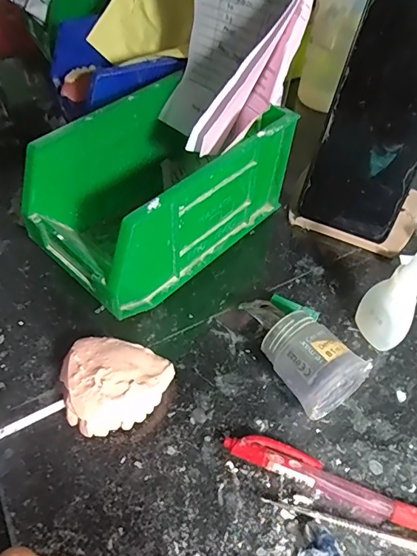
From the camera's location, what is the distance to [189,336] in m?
0.294

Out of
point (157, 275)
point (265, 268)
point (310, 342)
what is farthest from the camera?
point (265, 268)

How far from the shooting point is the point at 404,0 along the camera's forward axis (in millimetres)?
270

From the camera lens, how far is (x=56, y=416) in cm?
25.3

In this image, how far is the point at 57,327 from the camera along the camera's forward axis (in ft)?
0.959

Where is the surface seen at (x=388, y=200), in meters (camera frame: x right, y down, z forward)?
(0.132, -0.056, 0.316)

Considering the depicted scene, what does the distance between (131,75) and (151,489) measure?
290mm

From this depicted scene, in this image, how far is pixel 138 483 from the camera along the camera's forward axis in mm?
235

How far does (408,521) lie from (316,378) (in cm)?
8.3

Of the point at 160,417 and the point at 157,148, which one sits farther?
the point at 157,148

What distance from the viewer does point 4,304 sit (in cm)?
30.2

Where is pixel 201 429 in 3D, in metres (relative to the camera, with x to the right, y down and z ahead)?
(-0.004, 0.089, 0.254)

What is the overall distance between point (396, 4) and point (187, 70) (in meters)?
0.143

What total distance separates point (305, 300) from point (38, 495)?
8.08 inches

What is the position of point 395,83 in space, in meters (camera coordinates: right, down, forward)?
(0.126, -0.130, 0.290)

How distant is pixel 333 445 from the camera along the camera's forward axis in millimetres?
250

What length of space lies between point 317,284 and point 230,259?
68mm

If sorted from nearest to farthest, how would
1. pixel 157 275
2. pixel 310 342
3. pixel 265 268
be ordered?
pixel 310 342 → pixel 157 275 → pixel 265 268

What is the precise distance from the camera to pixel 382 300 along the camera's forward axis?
263mm

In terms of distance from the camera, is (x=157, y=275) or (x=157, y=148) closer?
(x=157, y=275)

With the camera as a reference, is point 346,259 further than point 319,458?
Yes

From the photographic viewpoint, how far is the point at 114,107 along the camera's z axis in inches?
11.60

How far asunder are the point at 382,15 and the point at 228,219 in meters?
0.163
